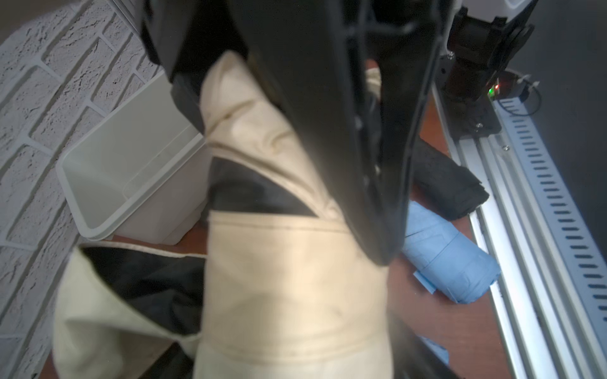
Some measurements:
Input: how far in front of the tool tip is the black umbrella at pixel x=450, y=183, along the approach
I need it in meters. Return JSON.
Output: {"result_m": 0.21}
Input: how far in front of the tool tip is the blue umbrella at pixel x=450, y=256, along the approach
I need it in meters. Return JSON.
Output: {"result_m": 0.14}
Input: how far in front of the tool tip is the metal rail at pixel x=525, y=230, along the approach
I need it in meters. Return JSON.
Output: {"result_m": 0.18}
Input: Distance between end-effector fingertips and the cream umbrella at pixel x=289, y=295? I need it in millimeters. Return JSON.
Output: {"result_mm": 51}
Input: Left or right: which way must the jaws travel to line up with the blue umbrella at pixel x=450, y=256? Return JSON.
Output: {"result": "right"}
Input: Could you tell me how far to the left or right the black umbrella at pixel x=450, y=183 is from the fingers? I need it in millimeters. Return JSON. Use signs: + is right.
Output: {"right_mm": 214}
